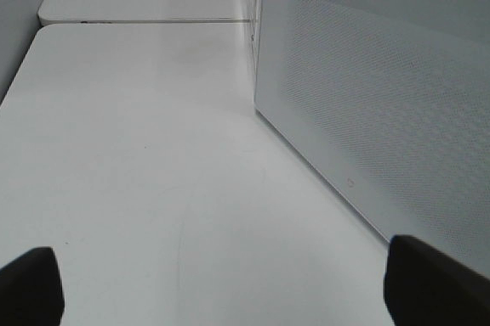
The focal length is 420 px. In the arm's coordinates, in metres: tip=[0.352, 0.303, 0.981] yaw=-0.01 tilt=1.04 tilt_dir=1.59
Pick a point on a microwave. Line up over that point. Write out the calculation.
Microwave: pixel (396, 110)
Where the gripper would land: below the image
Offset right in the image ≈ 0.134 m
Offset up in the image ≈ 0.206 m
Image right, in the arm's axes = (cos(yaw), sin(yaw)) = (cos(-0.01), sin(-0.01)) = (1.000, -0.010)
Image up, in the arm's axes = (-sin(yaw), cos(yaw)) = (0.010, 1.000)
Move = offset right × image right + offset up × image up = 0.134 × (1.000, -0.010) + 0.206 × (0.010, 1.000) = (0.136, 0.205) m
New position = tip + move = (0.352, 0.303) + (0.136, 0.205) = (0.488, 0.508) m
Distance to move = √(0.136² + 0.205²) = 0.246 m
Already lined up (within 0.02 m)? 0.246 ≥ 0.02, so no
